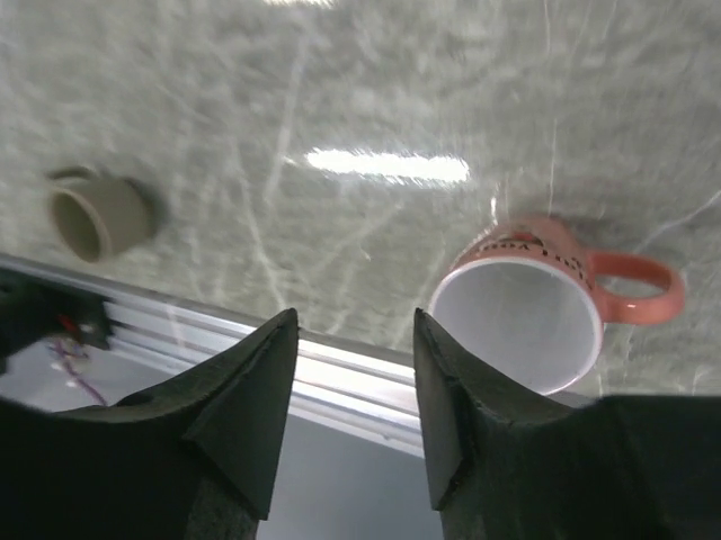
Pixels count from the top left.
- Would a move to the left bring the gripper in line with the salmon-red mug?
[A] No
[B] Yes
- A
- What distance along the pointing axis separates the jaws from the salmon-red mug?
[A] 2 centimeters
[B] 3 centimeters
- A
